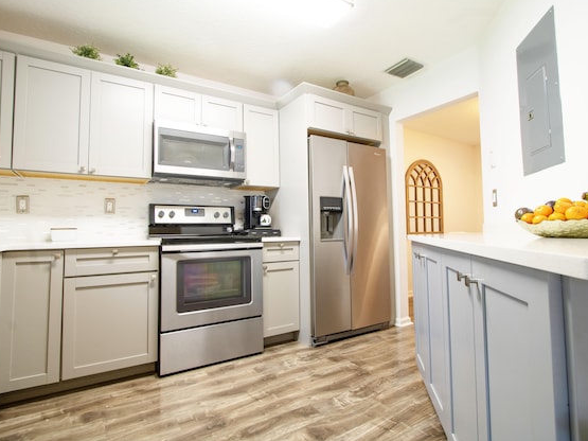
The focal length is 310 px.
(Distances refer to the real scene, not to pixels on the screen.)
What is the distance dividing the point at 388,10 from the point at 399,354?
2.56 meters

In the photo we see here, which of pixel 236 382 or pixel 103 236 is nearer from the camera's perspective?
pixel 236 382

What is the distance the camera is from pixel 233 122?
9.17ft

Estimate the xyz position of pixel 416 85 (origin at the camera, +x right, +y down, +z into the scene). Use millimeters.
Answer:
(1248, -1374, 3135)

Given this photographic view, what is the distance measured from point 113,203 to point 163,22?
4.70 ft

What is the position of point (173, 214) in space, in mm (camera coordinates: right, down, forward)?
(-1046, -50, 2632)

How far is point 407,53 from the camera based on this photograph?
2745 millimetres

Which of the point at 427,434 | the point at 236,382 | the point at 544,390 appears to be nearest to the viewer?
the point at 544,390

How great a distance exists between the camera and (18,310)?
173 centimetres

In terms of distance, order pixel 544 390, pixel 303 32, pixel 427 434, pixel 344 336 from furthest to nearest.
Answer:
1. pixel 344 336
2. pixel 303 32
3. pixel 427 434
4. pixel 544 390

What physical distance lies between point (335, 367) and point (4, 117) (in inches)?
109

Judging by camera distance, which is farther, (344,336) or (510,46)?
(344,336)

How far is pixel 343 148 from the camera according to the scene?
2.88 m

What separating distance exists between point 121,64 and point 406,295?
3.34m

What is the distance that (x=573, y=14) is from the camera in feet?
4.54

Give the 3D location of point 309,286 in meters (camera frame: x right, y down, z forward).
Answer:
(0.14, 0.58, 2.68)

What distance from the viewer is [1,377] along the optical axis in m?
1.68

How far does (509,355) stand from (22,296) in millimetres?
2304

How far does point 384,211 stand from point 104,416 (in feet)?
8.79

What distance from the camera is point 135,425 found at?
1.54 metres

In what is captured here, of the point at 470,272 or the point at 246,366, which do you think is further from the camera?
the point at 246,366

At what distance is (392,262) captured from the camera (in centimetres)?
324

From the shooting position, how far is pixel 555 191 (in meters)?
1.55
